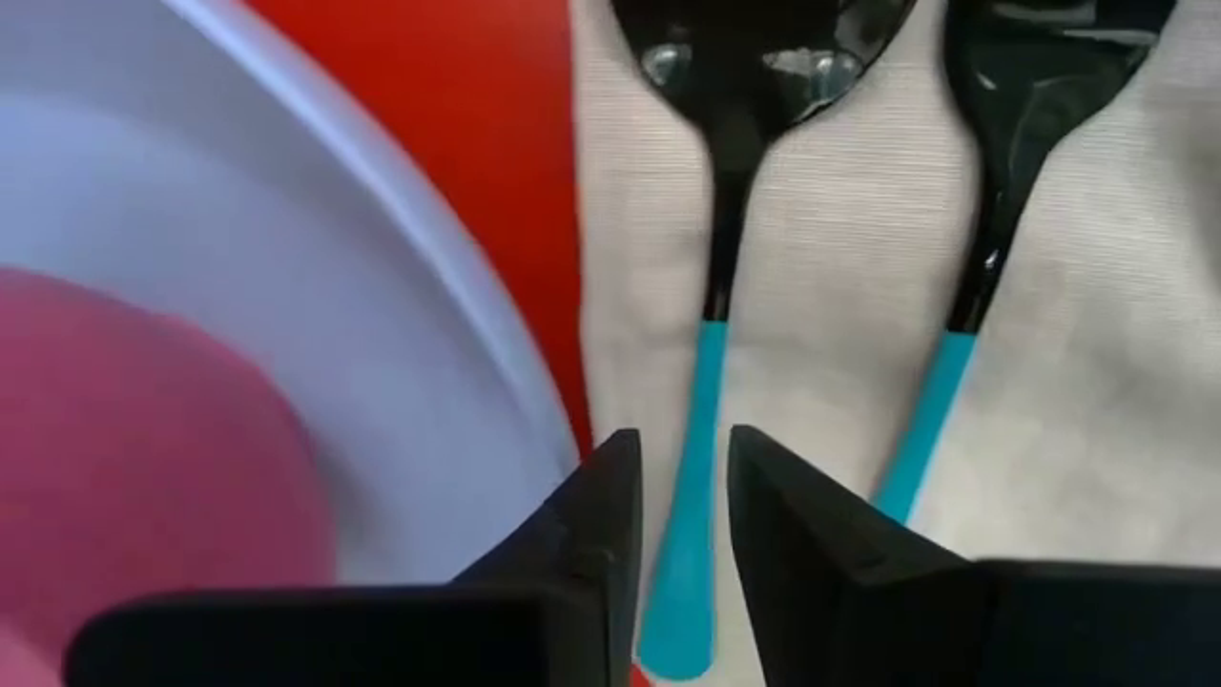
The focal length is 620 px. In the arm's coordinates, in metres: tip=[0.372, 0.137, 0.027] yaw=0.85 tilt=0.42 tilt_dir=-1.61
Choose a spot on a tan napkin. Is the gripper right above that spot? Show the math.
Tan napkin: at (821, 287)
Going straight down, the gripper lands at: (697, 414)
Offset right in the picture ~ 0.017 m
Offset up in the picture ~ 0.027 m
Picture right, in the arm's axes = (cos(yaw), sin(yaw)) = (cos(0.85), sin(0.85)) = (0.660, 0.751)
Picture up, in the arm's axes = (-sin(yaw), cos(yaw)) = (-0.751, 0.660)
Move = offset right * picture right + offset up * picture up = 0.017 * (0.660, 0.751) + 0.027 * (-0.751, 0.660) = (-0.009, 0.031) m
Target = tip + move = (0.372, 0.137) + (-0.009, 0.031) = (0.363, 0.168) m
Length of the move = sqrt((-0.009)**2 + 0.031**2) = 0.032 m
Lined up (within 0.02 m)? 0.032 >= 0.02, so no
